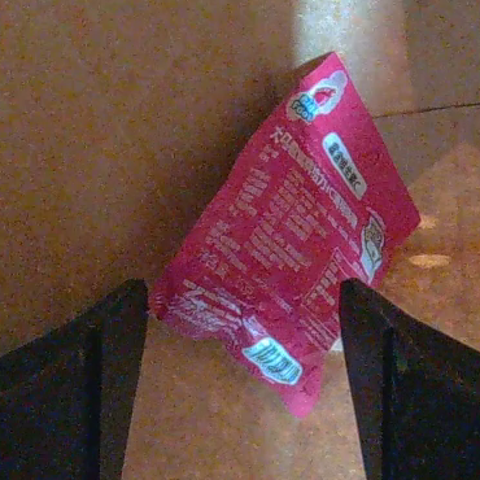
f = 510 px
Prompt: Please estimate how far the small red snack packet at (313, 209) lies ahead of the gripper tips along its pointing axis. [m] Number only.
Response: 0.020

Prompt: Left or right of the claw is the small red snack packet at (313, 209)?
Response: right

